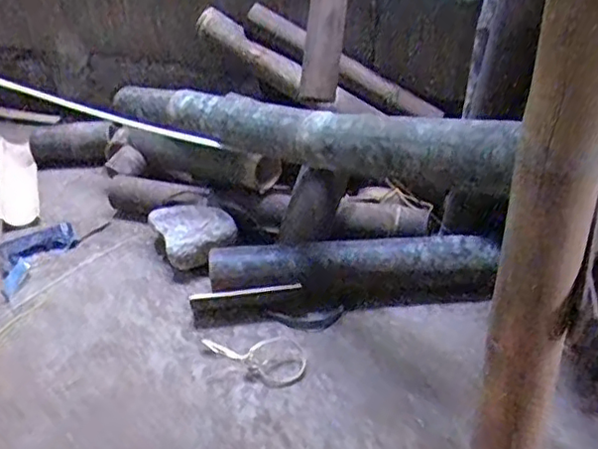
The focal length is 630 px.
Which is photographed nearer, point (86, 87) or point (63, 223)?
point (63, 223)

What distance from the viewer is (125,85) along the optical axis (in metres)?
1.231

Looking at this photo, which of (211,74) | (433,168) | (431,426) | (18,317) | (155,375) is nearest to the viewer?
(433,168)

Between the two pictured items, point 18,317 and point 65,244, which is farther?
point 65,244

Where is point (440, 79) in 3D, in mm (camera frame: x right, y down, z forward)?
(282, -287, 1261)

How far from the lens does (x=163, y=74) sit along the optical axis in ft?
3.944

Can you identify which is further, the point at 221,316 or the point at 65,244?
the point at 65,244

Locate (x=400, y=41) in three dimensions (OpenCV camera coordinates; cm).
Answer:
(20.4, -36.8, 127.7)

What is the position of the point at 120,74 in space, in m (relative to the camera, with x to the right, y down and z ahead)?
(-0.348, -0.293, 1.237)

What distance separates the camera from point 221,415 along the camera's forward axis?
2.529 feet

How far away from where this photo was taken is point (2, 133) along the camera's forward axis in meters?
1.318

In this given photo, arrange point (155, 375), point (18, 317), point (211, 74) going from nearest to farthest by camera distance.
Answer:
1. point (155, 375)
2. point (18, 317)
3. point (211, 74)

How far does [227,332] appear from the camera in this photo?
0.862 m

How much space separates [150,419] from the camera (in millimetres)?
773

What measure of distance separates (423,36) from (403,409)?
0.723m

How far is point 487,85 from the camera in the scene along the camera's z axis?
89.3cm

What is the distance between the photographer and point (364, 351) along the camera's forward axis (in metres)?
0.827

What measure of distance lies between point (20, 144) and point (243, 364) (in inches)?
29.20

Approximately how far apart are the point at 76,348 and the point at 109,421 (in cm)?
13.4

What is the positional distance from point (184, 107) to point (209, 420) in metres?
0.489

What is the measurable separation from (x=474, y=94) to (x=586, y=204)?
1.731ft

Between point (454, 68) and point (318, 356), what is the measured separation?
0.637m

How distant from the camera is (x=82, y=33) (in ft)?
4.002
